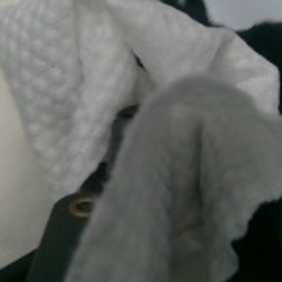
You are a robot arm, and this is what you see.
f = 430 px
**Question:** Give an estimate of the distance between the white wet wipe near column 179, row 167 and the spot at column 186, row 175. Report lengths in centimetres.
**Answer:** 0.2 centimetres

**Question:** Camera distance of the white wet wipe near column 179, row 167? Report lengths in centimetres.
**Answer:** 8.4 centimetres

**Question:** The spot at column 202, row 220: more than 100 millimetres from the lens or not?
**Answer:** no

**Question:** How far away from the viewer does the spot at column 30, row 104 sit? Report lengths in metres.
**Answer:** 0.101 metres

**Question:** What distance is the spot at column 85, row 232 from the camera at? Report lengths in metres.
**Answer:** 0.069 metres

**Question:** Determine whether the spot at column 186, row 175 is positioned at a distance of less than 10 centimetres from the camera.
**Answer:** yes

